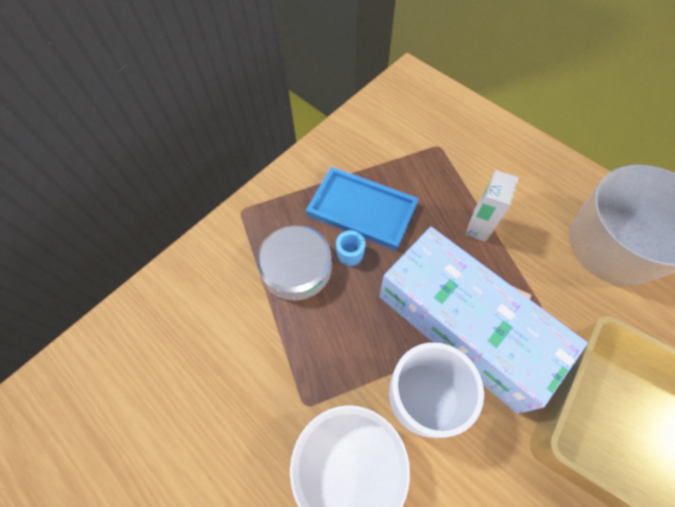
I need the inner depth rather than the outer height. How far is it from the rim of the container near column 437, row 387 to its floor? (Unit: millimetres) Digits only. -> 68
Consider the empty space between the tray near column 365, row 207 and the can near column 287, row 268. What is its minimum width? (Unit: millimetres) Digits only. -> 29
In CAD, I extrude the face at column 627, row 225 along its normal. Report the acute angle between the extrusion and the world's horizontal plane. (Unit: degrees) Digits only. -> 90
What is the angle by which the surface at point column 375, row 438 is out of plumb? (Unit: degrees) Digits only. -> 90
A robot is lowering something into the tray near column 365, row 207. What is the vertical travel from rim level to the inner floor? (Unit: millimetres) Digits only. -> 8
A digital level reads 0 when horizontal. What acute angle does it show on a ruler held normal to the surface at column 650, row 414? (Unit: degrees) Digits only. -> 90
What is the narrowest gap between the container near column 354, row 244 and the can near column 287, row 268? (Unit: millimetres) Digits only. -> 9
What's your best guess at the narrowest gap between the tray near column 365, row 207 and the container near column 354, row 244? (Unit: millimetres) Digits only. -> 10
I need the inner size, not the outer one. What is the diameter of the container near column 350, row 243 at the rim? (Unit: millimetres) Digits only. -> 24
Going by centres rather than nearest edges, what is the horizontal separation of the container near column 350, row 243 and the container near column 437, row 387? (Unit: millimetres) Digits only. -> 184
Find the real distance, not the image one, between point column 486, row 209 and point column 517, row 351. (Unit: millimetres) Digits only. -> 157
